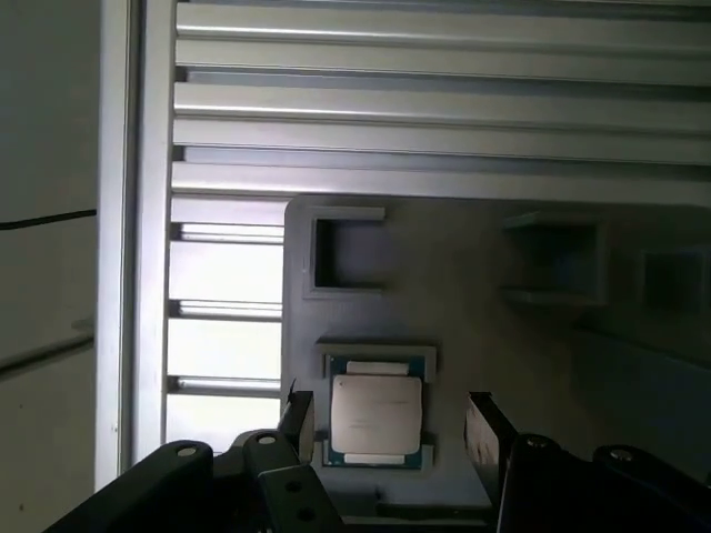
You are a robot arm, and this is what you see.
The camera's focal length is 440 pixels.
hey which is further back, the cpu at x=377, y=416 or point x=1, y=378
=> Point x=1, y=378
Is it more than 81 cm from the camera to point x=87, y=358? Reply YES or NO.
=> YES
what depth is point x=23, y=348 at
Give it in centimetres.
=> 106.5 cm
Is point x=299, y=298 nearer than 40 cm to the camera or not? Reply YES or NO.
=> YES
